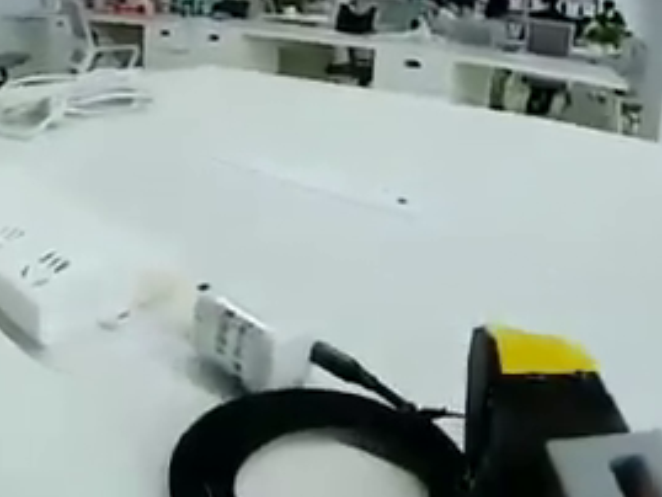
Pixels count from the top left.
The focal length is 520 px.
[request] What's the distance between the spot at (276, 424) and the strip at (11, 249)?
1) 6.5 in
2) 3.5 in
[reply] 1) 6.5 in
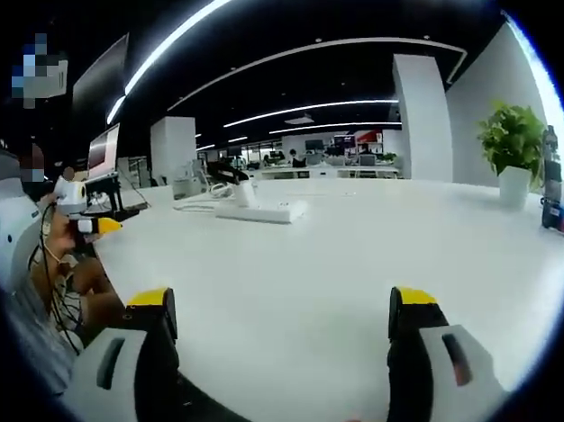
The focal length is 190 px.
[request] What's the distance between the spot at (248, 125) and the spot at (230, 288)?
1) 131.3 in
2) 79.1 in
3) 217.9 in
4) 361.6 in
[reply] 3) 217.9 in
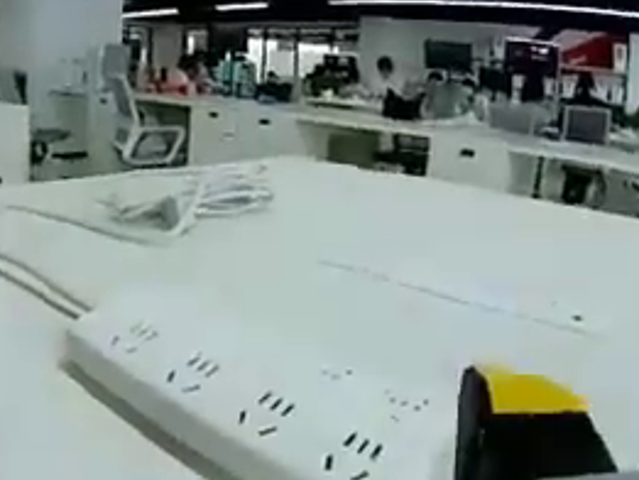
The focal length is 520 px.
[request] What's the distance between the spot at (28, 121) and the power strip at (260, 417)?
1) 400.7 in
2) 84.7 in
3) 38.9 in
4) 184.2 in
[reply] 2) 84.7 in
